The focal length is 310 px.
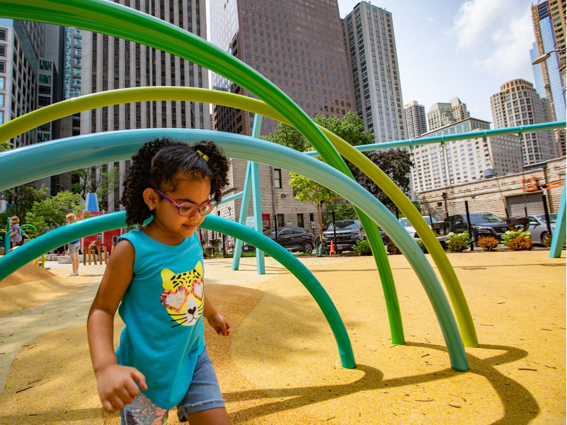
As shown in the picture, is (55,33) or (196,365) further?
(55,33)

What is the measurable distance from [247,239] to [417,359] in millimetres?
1422

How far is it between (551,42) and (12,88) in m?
62.0

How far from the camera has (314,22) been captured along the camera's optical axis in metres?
79.7

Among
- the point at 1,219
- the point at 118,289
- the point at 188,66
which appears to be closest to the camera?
the point at 118,289

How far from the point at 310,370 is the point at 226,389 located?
578 millimetres

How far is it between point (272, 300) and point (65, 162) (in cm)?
311

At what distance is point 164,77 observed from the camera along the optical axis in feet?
197

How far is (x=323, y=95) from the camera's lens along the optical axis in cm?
7865

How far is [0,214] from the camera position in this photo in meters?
31.3

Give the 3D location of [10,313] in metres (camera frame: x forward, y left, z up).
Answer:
(3.61, 3.55, -1.31)

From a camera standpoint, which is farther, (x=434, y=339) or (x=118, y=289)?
(x=434, y=339)

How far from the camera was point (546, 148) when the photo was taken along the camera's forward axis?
2501 centimetres

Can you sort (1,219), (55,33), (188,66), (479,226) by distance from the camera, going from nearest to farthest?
(479,226), (1,219), (188,66), (55,33)

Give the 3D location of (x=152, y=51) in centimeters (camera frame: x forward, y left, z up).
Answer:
(6049, 2682, 3302)

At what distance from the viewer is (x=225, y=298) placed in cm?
361

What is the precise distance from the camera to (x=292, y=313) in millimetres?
3357

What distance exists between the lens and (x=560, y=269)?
5849 mm

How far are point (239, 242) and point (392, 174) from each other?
2500cm

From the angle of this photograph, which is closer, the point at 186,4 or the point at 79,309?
the point at 79,309

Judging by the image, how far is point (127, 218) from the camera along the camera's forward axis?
1.17m

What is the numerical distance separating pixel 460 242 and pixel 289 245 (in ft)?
23.3

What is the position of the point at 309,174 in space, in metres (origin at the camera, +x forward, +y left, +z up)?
(1.62, -0.13, 0.19)
